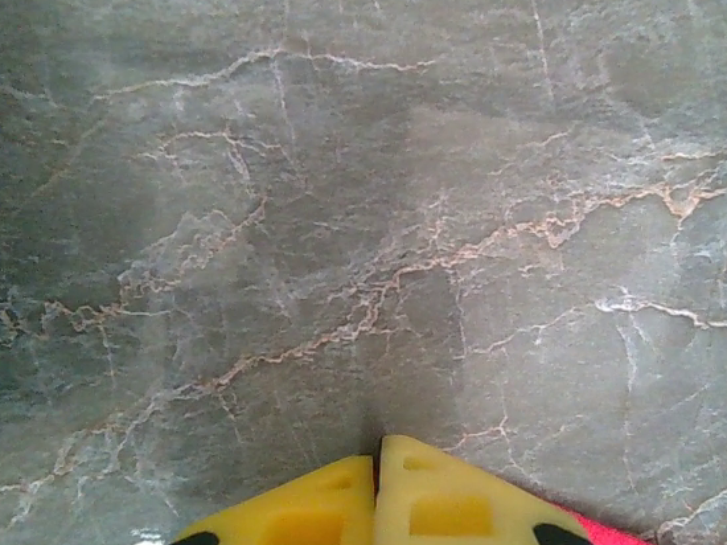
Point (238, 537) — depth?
62 mm.
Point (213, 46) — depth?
78 mm.
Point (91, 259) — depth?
83 mm.
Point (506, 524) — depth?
62 mm.
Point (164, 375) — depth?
88 mm.
